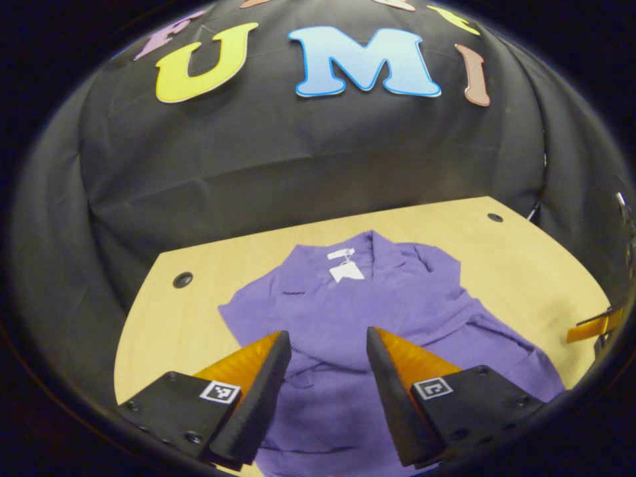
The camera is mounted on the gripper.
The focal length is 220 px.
is the white tag at pixel (346, 269) further away than 50 centimeters from cam
Answer:
No
I'd like the distance from the camera to the purple collared garment at pixel (365, 297). Answer in cm.
Answer:
28.7
Distance from pixel (375, 191) to the purple collared garment at pixel (365, 297)? Answer in cm.
Answer:
36.7
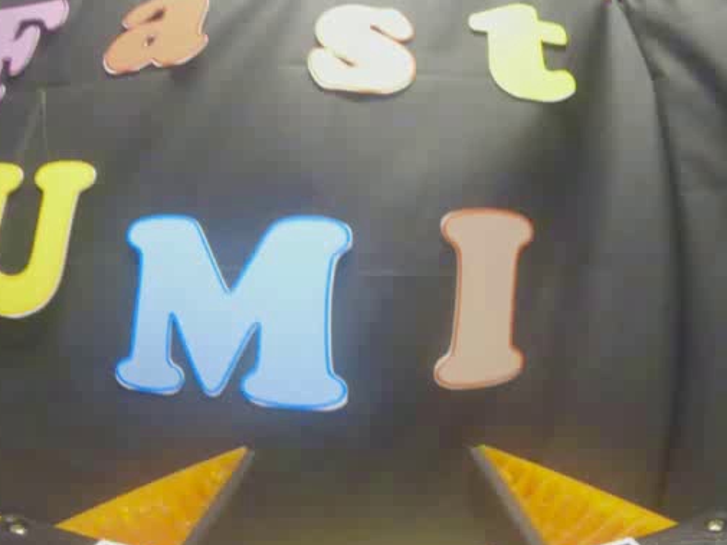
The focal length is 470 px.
is pixel (578, 302) further away than 40 centimeters from cam
Answer:
Yes
I'd like the distance from the camera to pixel (94, 179). Answer in cm.
Answer:
71.3
Distance from pixel (613, 430) to pixel (94, 179)? Answer in cm.
Answer:
109.0
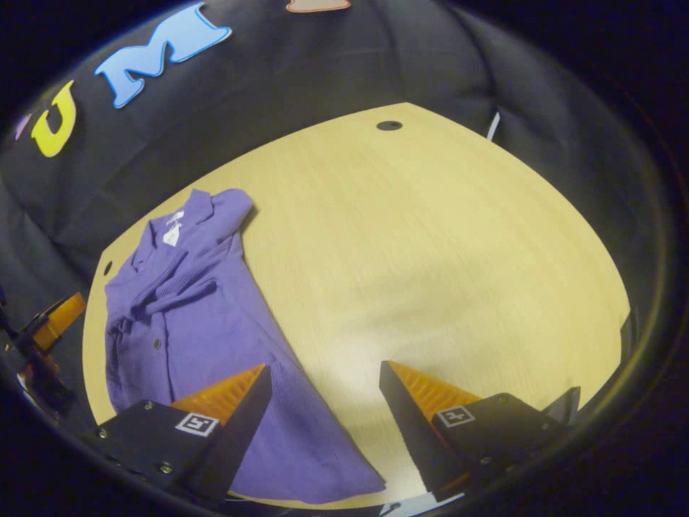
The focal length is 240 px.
is the garment at pixel (181, 316) further away than 64 centimeters from cam
Answer:
No
I'd like the distance from the camera to the table at pixel (433, 251). Answer in cm.
Answer:
24.1
Distance from the table at pixel (433, 251) to the garment at pixel (181, 316)? Answer in cm.
Answer:
34.5
